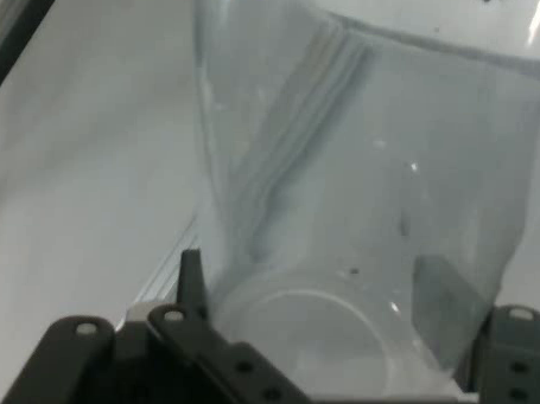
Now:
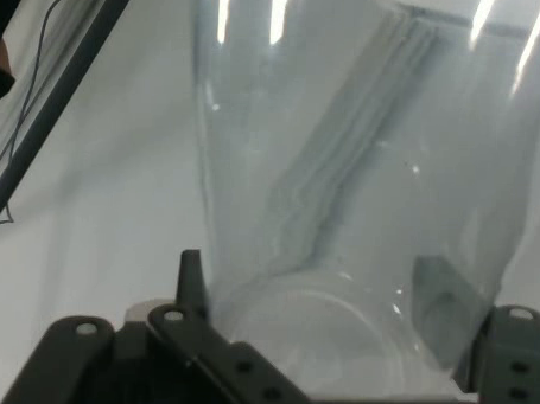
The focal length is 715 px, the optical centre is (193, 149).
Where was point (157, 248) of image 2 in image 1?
[85, 255]
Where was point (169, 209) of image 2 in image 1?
[98, 215]
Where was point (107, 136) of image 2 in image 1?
[38, 142]
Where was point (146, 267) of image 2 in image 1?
[74, 274]
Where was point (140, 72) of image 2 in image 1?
[73, 78]
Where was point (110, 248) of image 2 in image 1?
[38, 255]
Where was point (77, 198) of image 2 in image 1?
[5, 205]
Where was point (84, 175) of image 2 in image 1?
[13, 182]
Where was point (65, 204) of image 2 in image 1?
out of view
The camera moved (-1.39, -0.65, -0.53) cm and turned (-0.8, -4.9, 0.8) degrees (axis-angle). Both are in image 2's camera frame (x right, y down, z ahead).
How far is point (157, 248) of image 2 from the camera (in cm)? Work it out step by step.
Match in image 1: (85, 255)
Lens distortion: small
Corrected for the turn = (85, 255) rotated by (0.8, 4.9, -0.8) degrees = (148, 245)
Parallax in x = 148 − 157 = -9 px, too small to triangulate
Estimated depth ≈ 126.2 cm
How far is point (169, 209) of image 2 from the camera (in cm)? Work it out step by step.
Match in image 1: (98, 215)
Lens distortion: small
Corrected for the turn = (98, 215) rotated by (0.8, 4.9, -0.8) degrees = (161, 205)
Parallax in x = 161 − 169 = -8 px, too small to triangulate
Estimated depth ≈ 128.6 cm
